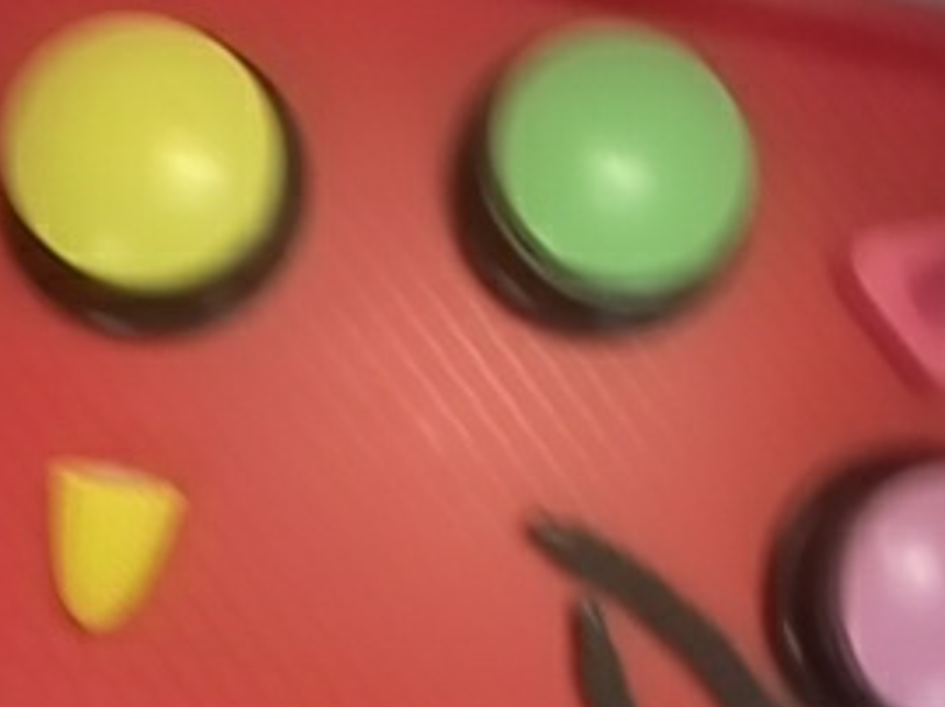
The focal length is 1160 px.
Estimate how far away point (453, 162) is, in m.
0.35
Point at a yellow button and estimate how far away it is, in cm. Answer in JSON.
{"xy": [145, 162], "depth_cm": 30.1}
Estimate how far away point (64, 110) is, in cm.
30.1
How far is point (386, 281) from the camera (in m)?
0.34
